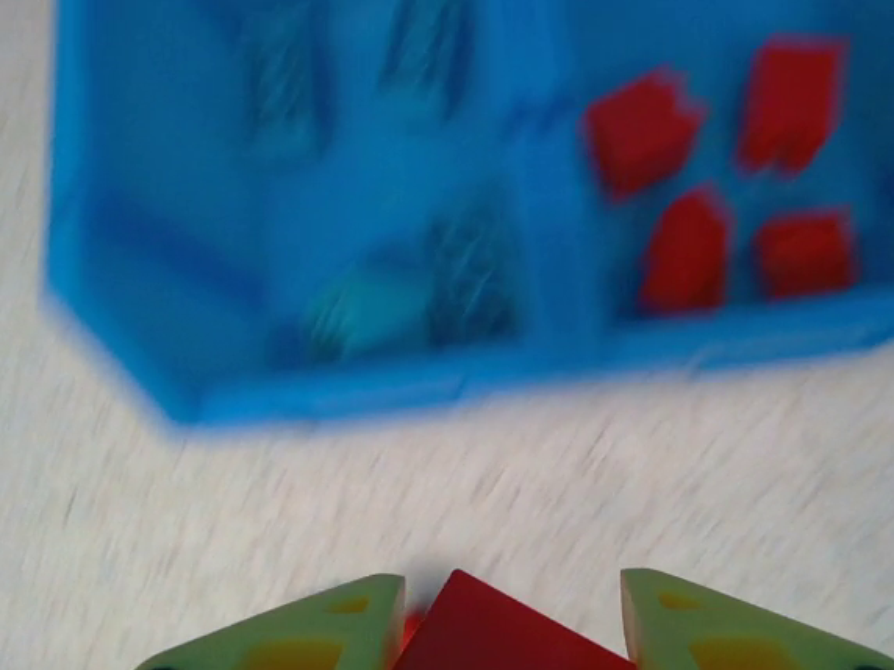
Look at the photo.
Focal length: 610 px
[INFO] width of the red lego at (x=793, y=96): 0.035 m.
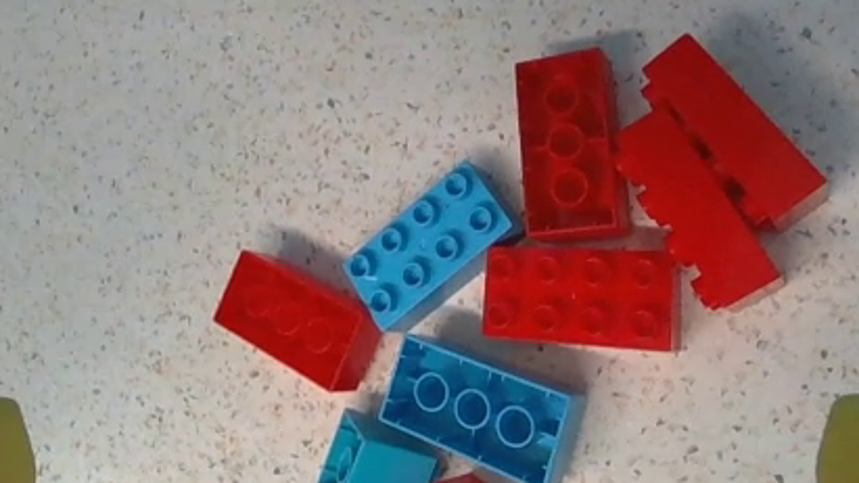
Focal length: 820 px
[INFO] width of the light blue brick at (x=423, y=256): 0.035 m.
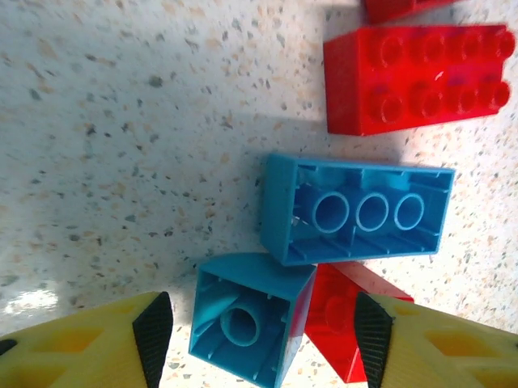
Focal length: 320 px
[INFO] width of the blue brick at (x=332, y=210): 0.031 m.
